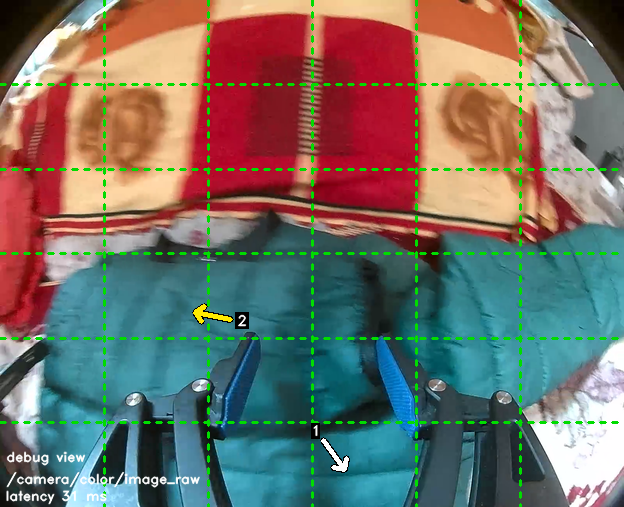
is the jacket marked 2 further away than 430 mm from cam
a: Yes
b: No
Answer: b
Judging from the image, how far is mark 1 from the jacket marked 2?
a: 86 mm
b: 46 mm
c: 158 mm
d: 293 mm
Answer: c
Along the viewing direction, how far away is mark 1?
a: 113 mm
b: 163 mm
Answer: a
